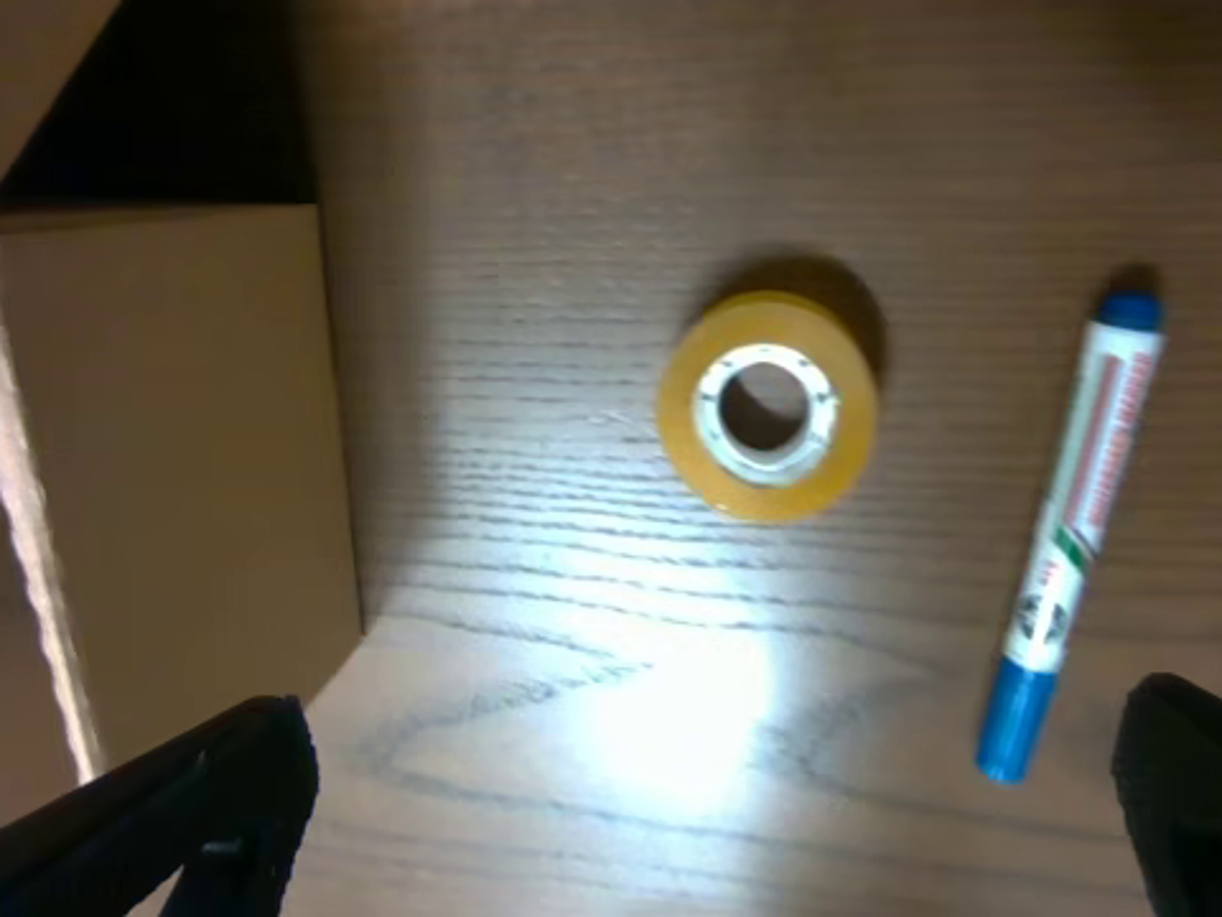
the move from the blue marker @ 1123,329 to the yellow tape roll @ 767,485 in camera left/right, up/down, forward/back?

8.1 cm to the left / 3.6 cm down / 1.8 cm forward

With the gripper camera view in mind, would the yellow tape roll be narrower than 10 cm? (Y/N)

Y

